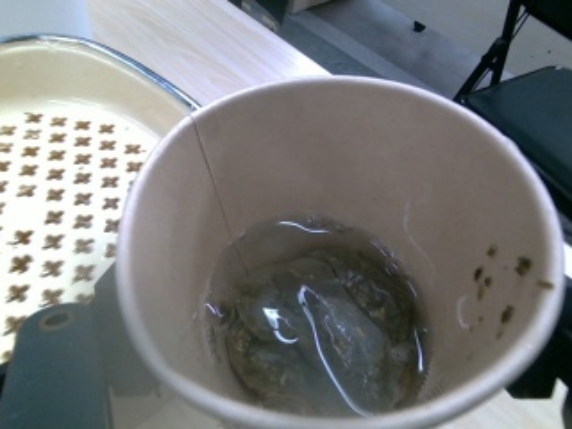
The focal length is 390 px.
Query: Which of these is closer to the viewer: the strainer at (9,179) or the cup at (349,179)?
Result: Pretty sure it's the cup.
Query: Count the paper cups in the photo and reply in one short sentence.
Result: There is one paper cup.
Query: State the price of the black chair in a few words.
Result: Can't tell from the photo.
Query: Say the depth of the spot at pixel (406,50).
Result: About 1789 millimeters.
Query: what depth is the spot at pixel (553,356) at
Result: I'd estimate 71 millimeters.
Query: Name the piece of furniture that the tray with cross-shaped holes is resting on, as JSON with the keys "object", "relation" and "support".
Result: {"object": "tray with cross-shaped holes", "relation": "on", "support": "table"}
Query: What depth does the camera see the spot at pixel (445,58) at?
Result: 1797 millimeters or so.
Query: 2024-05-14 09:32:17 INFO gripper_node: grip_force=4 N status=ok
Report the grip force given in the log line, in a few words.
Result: 4 N
